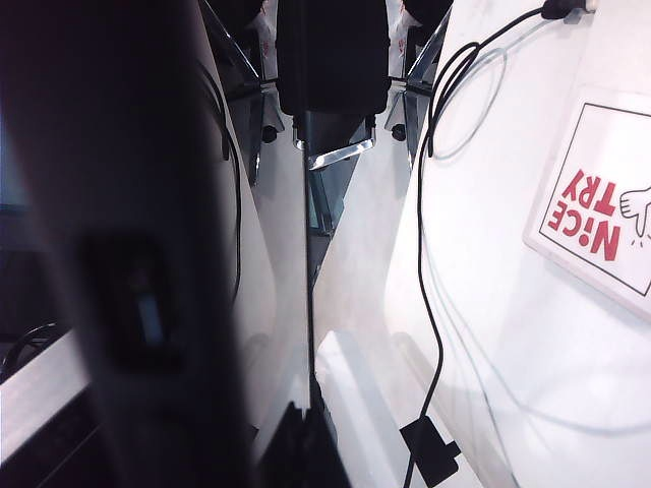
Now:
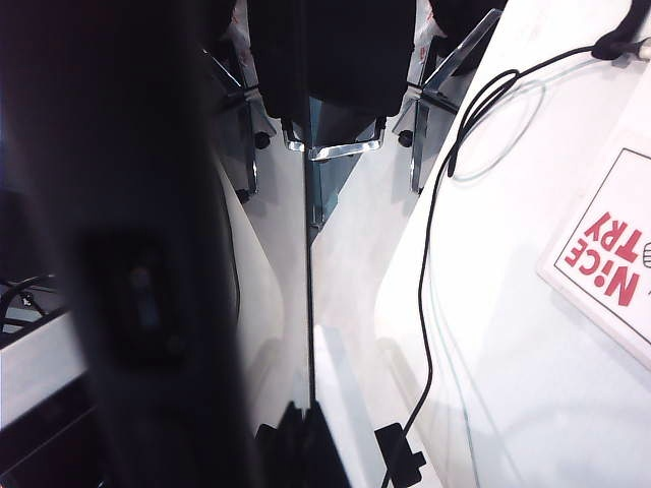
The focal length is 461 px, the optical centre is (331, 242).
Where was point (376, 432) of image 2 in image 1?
[403, 428]
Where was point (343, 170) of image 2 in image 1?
[344, 174]
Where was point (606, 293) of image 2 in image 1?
[592, 250]
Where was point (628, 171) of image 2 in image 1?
[592, 124]
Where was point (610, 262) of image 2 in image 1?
[591, 219]
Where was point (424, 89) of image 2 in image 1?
[408, 81]
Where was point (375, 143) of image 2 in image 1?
[369, 143]
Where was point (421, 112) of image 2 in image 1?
[409, 103]
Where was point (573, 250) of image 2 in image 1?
[554, 214]
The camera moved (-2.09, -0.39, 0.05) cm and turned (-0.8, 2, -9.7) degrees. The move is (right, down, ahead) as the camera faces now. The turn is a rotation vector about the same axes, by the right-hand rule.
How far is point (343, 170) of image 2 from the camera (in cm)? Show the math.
Match in image 1: (344, 174)
Lens distortion: small
Corrected for the turn = (344, 174) rotated by (0.8, -2, 9.7) degrees = (340, 169)
Parallax in x = 340 - 343 = -3 px, too small to triangulate
Depth: about 270.6 cm
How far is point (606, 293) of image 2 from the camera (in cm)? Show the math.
Match in image 1: (592, 250)
Lens distortion: small
Corrected for the turn = (592, 250) rotated by (0.8, -2, 9.7) degrees = (567, 285)
Parallax in x = 567 - 606 = -39 px
Pixels from centre = 567 - 331 = 236 px
Depth = (focal length * move right - pixels from centre * move ahead) / parallax = (461 * (-2.09) - 236 * 0.05) / (-39) = (-963.49 - 11.8) / (-39) = -975.29 / (-39) = 25.0 cm
